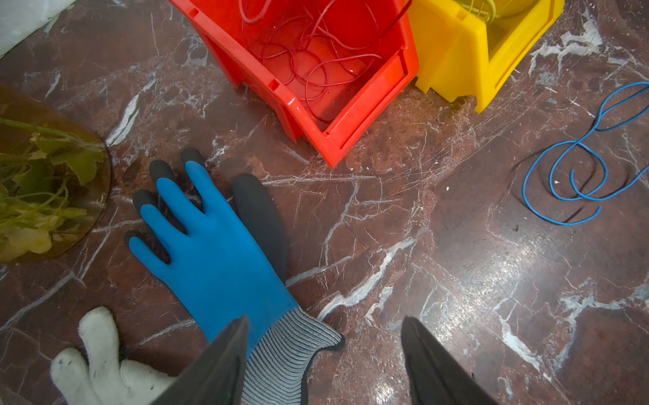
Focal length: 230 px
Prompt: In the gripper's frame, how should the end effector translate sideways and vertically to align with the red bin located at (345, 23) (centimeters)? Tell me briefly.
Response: It's 2.2 centimeters right and 13.3 centimeters up.

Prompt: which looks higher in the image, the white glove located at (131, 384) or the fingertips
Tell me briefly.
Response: The fingertips are higher in the image.

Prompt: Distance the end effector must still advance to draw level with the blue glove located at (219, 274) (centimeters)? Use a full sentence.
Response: The gripper's remaining advance to be level with the blue glove located at (219, 274) is 8.0 centimeters.

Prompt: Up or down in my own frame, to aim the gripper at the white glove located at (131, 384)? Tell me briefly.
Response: Shift down.

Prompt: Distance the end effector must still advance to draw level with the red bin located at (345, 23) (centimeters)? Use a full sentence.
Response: The gripper's remaining advance to be level with the red bin located at (345, 23) is 20.7 centimeters.

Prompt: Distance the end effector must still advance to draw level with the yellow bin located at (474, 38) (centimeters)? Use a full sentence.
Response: The gripper's remaining advance to be level with the yellow bin located at (474, 38) is 12.8 centimeters.

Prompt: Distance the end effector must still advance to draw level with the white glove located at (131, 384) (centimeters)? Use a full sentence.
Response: The gripper's remaining advance to be level with the white glove located at (131, 384) is 4.0 centimeters.

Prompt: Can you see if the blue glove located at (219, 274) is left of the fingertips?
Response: Yes.

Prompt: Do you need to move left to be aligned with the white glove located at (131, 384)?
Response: Yes.

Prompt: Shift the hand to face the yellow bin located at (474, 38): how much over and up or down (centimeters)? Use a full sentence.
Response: In the plane perpendicular to the gripper's axis, the tool must move to align with the yellow bin located at (474, 38) by 10.6 centimeters right and 11.2 centimeters up.

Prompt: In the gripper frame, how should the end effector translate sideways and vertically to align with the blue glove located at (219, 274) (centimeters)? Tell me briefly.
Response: Move 8.6 centimeters left and 4.8 centimeters down.

